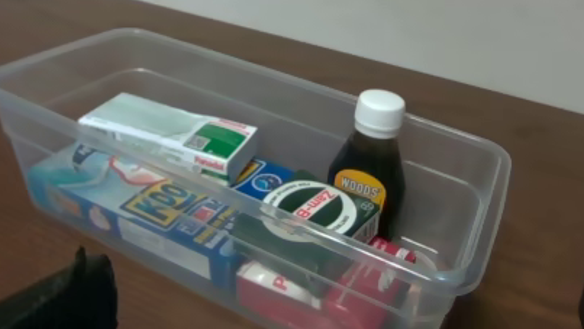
How far do I shift left or right to line up with the container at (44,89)? I need it in millimetres. Leave out the unit. Positive means right.
Answer:
-218
The container — how far ahead of the fingertips along the approach axis? I need it in millimetres. Leave out the unit.
Answer:
239
